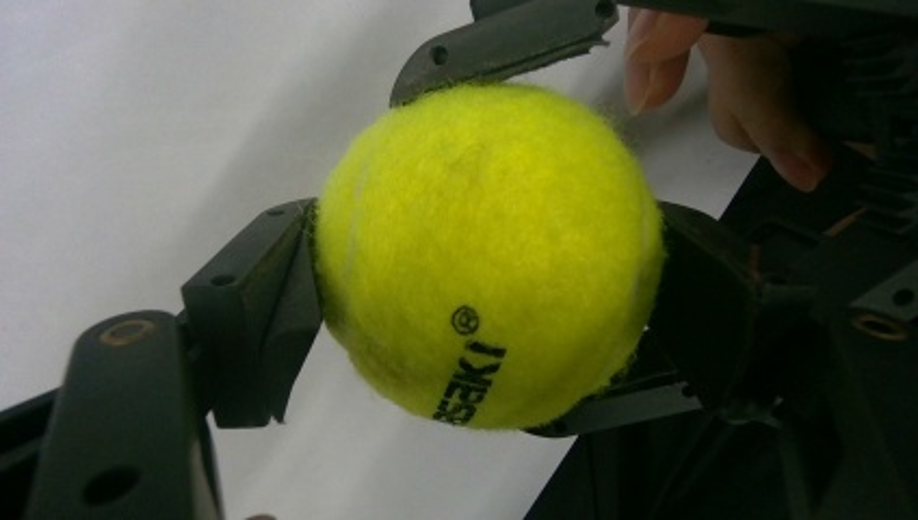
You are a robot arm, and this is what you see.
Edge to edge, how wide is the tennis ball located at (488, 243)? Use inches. Looks like 2.6 inches.
